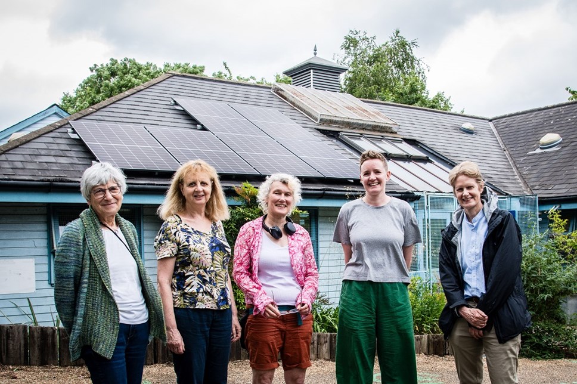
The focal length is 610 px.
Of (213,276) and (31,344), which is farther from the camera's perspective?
(31,344)

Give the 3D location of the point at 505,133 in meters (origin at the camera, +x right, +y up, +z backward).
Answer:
(7.19, 1.93, -20.33)

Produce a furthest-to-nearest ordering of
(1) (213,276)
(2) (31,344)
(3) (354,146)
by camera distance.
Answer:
(3) (354,146) → (2) (31,344) → (1) (213,276)

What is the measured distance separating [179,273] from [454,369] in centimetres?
487

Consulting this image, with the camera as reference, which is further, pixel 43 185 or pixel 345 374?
pixel 43 185

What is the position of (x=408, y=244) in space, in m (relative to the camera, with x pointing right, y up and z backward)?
(0.95, -0.41, -4.85)

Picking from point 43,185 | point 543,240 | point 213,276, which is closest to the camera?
point 213,276

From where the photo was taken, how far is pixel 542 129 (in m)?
19.3

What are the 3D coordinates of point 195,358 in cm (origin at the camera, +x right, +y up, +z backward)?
(-62, -112, -412)

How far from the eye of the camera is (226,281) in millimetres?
4402

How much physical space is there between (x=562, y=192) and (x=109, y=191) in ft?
44.6

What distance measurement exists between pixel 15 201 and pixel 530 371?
7383 millimetres

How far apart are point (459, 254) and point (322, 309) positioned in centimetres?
459

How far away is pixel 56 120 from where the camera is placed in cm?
1905

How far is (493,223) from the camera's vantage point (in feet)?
14.8

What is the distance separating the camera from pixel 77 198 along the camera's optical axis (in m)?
9.16

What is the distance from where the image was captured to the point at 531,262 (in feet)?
27.9

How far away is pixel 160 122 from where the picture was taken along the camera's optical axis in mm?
12203

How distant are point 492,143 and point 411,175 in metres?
7.14

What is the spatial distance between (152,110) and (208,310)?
916 cm

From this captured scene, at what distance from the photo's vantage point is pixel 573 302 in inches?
418

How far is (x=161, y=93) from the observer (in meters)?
13.9
